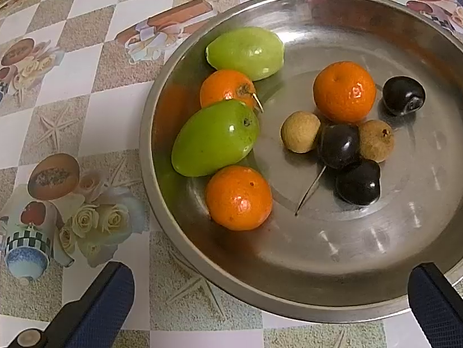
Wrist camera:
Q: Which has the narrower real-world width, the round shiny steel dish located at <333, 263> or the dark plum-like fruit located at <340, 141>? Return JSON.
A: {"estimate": "dark plum-like fruit"}
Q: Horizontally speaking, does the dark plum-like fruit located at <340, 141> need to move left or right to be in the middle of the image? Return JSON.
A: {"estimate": "left"}
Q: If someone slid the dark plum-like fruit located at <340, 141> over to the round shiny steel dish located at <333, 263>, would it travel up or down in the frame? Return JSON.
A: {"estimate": "down"}
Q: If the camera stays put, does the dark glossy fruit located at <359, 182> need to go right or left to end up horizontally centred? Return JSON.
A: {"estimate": "left"}
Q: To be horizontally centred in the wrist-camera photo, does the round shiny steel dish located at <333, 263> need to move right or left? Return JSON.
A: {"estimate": "left"}
